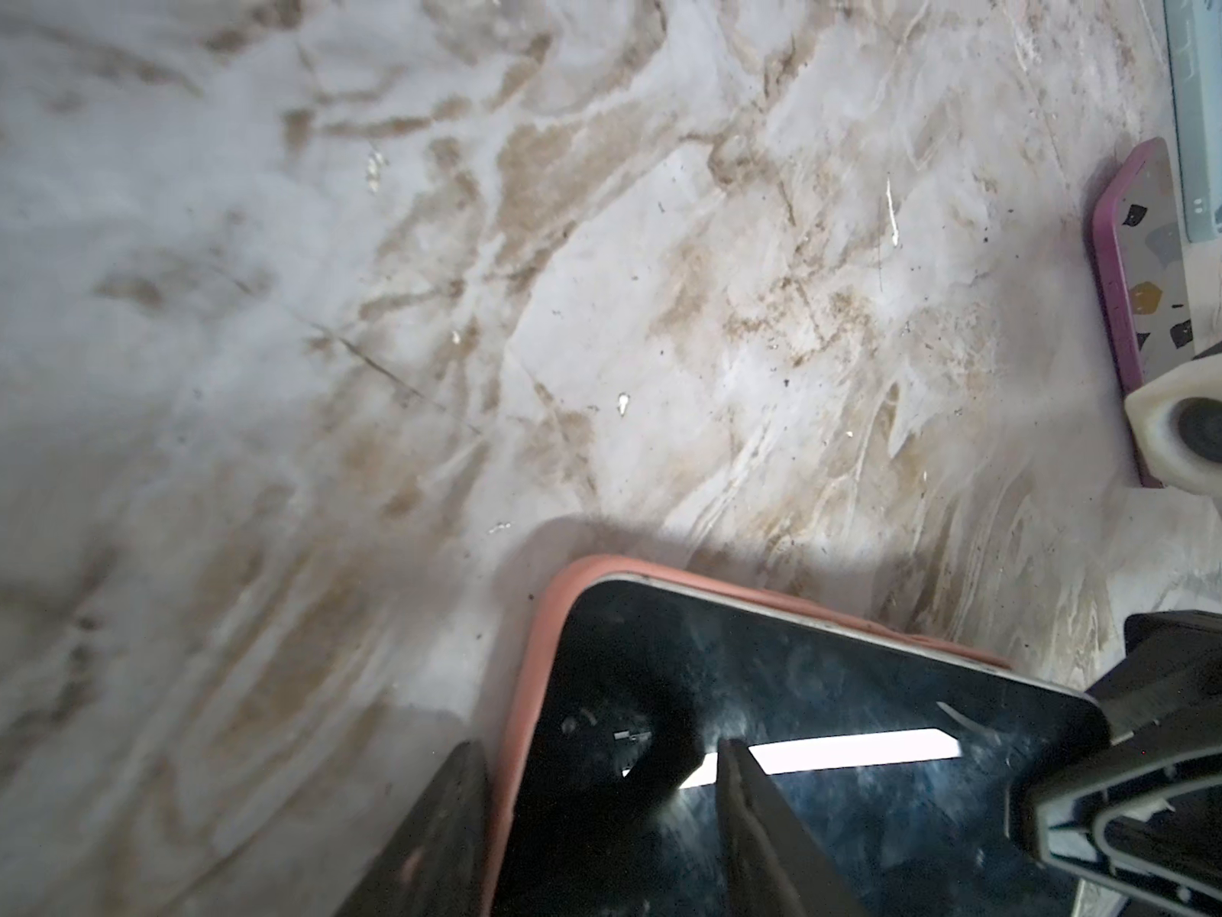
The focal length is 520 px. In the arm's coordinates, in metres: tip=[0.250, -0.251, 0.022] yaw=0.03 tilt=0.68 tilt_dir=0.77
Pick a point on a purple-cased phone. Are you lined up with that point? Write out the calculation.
Purple-cased phone: pixel (1135, 215)
Spot straight below the gripper: (596, 773)
Gap right in the picture ≈ 0.259 m
Gap up in the picture ≈ 0.152 m
Picture right, in the arm's axes = (cos(yaw), sin(yaw)) = (cos(0.03), sin(0.03)) = (1.000, 0.030)
Picture up, in the arm's axes = (-sin(yaw), cos(yaw)) = (-0.030, 1.000)
Move = gap right × picture right + gap up × picture up = 0.259 × (1.000, 0.030) + 0.152 × (-0.030, 1.000) = (0.254, 0.160) m
Target = tip + move = (0.250, -0.251) + (0.254, 0.160) = (0.504, -0.091) m
Length of the move = √(0.254² + 0.160²) = 0.300 m
Lined up (within 0.02 m)? 0.300 ≥ 0.02, so no
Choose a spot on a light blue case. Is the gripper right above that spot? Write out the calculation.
Light blue case: pixel (1207, 55)
Spot straight below the gripper: (596, 773)
Gap right in the picture ≈ 0.355 m
Gap up in the picture ≈ 0.248 m
Picture right, in the arm's axes = (cos(yaw), sin(yaw)) = (cos(0.03), sin(0.03)) = (1.000, 0.030)
Picture up, in the arm's axes = (-sin(yaw), cos(yaw)) = (-0.030, 1.000)
Move = gap right × picture right + gap up × picture up = 0.355 × (1.000, 0.030) + 0.248 × (-0.030, 1.000) = (0.348, 0.259) m
Target = tip + move = (0.250, -0.251) + (0.348, 0.259) = (0.598, 0.008) m
Length of the move = √(0.348² + 0.259²) = 0.434 m
Lined up (within 0.02 m)? 0.434 ≥ 0.02, so no
